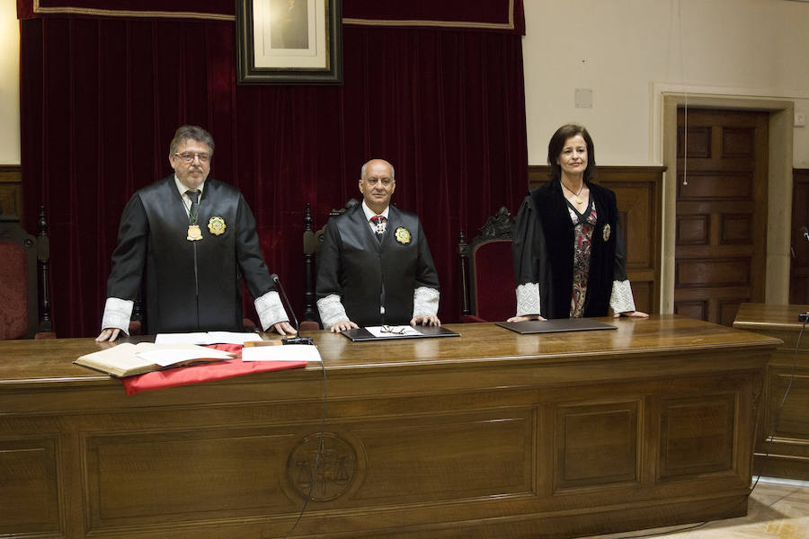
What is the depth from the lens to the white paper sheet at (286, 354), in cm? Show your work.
Edge pixels: (241, 353), (320, 353)
True size across the line of sight ~ 25.3 cm
Size in the image = 320 - 241 = 79 px
Focal length ~ 680 px
Distance from the camera = focal length * true size / size in the image = 680 * 25.3 / 79 = 217.8 cm
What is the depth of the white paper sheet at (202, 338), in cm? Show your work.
Edge pixels: (155, 338), (262, 338)
True size across the line of sight ~ 38.5 cm
Size in the image = 262 - 155 = 107 px
Distance from the camera = focal length * true size / size in the image = 680 * 38.5 / 107 = 244.7 cm
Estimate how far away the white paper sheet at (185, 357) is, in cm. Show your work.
Edge pixels: (141, 358), (232, 353)
True size across the line of sight ~ 28.3 cm
Size in the image = sqrt((232 - 141)**2 + (358 - 353)**2) = 91 px
Distance from the camera = focal length * true size / size in the image = 680 * 28.3 / 91 = 211.5 cm
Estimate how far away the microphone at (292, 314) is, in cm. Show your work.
Edge pixels: (272, 274), (310, 344)
True size across the line of sight ~ 28.2 cm
Size in the image = sqrt((310 - 272)**2 + (344 - 274)**2) = 80 px
Distance from the camera = focal length * true size / size in the image = 680 * 28.2 / 80 = 239.7 cm
